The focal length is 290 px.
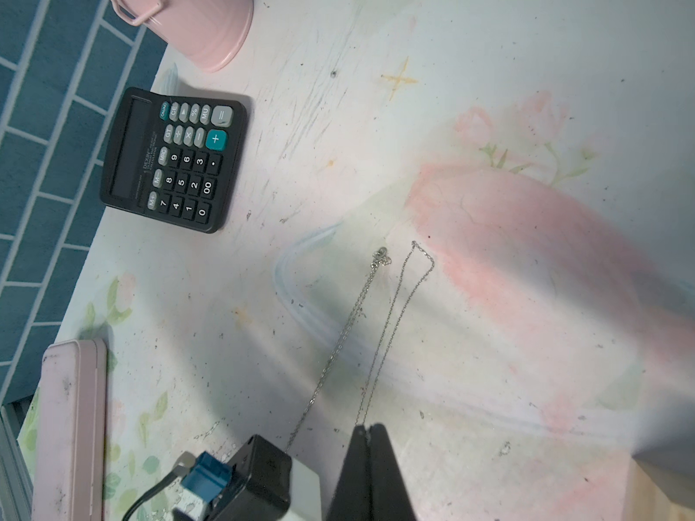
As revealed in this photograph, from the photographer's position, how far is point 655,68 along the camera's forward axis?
0.479ft

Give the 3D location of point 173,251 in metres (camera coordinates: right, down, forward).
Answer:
(-0.183, -0.009, 0.319)

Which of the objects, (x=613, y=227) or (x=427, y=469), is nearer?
(x=613, y=227)

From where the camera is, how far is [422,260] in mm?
191

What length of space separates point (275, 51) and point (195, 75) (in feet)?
0.373

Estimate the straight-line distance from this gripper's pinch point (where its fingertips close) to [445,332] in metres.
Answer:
0.102

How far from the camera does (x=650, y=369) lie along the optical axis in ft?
0.430

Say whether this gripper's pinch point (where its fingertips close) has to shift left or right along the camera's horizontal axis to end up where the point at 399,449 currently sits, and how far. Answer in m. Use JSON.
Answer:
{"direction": "right", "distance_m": 0.028}

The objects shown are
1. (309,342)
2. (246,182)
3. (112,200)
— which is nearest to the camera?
(309,342)

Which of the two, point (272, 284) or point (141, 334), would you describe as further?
point (141, 334)

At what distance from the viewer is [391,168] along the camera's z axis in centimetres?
21.1

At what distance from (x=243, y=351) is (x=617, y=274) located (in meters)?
0.262

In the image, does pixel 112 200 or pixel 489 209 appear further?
pixel 112 200

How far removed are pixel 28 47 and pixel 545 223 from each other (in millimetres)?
528

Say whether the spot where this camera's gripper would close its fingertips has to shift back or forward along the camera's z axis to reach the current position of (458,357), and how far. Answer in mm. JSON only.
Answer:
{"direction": "forward", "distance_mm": 79}

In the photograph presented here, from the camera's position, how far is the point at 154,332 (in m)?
0.317

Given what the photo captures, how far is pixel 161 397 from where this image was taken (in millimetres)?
299

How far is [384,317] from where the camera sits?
0.199 meters

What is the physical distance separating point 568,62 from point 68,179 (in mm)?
558

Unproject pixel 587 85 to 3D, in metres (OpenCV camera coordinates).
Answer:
(0.135, -0.091, 0.160)

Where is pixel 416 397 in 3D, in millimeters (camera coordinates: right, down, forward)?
(44, 81, 181)

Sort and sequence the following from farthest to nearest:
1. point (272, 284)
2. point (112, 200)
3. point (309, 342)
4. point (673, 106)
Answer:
1. point (112, 200)
2. point (272, 284)
3. point (309, 342)
4. point (673, 106)

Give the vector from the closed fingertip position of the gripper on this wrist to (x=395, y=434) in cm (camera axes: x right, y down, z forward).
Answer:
(2.5, 5.1, 9.1)

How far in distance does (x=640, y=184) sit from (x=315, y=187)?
0.661ft

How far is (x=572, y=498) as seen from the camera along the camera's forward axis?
13.8 centimetres

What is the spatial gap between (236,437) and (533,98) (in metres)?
0.316

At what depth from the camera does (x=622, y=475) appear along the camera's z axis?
13.1cm
